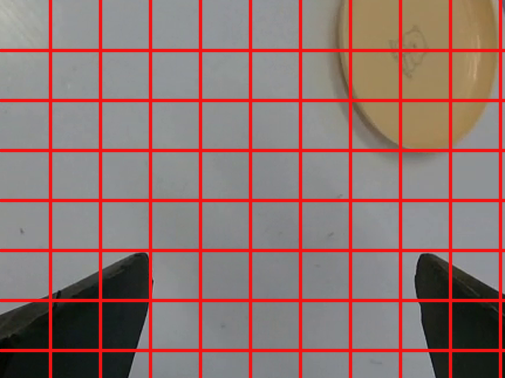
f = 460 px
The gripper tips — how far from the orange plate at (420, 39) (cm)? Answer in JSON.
{"estimate_cm": 36.5}
